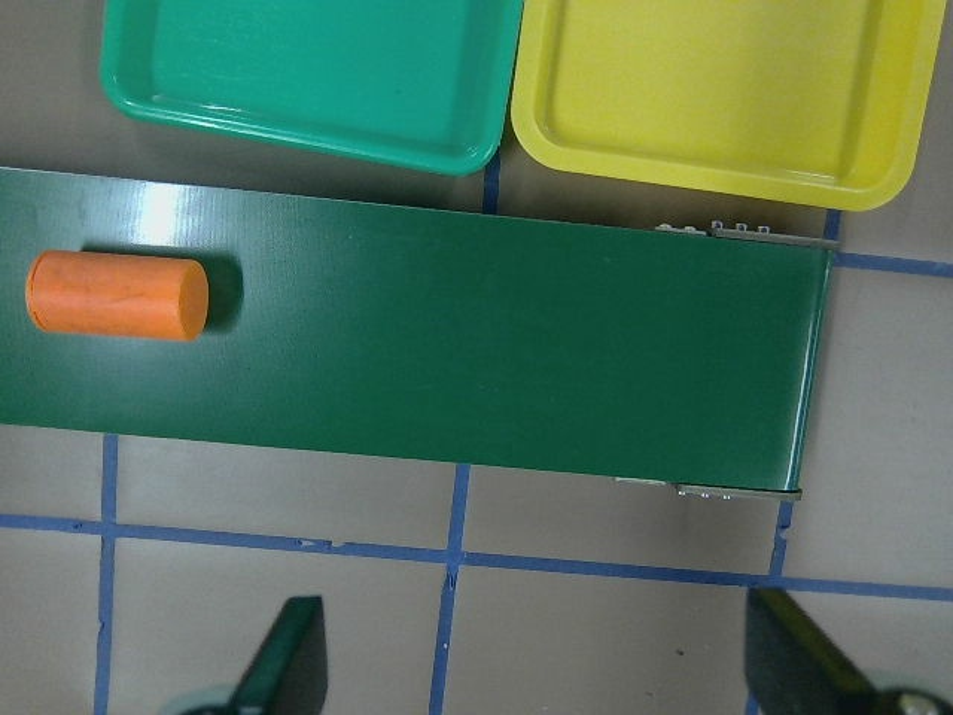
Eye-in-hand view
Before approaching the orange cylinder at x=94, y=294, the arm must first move 8.7 inches left and 2.7 inches up.
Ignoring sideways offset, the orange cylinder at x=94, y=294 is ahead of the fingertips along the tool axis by 8.8 inches.
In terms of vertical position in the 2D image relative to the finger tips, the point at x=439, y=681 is further down.
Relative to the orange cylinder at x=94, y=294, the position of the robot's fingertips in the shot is lower.
